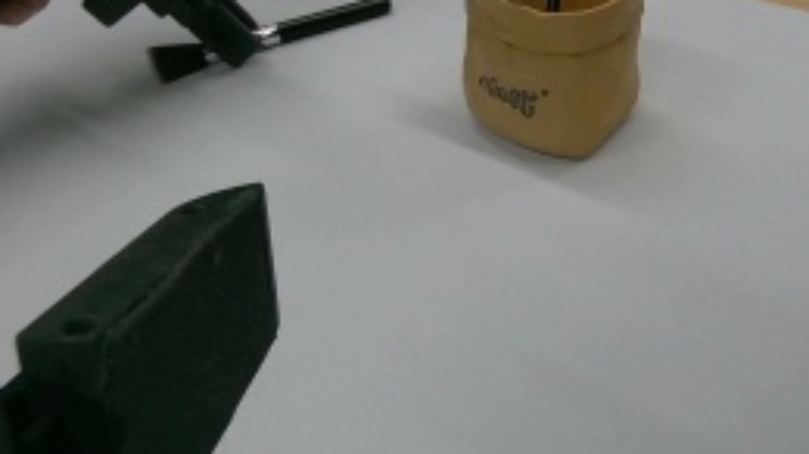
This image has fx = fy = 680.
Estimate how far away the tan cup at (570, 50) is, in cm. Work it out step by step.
Real size: about 7.4 cm
Opposite edges: (468, 44), (636, 54)
Apparent size = sqrt((636 - 468)^2 + (54 - 44)^2) = 168 px
Distance = focal length * real size / apparent size = 680 * 7.4 / 168 = 30.0 cm
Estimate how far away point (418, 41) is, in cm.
41.0
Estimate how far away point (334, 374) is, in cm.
23.9
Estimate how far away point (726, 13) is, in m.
0.406
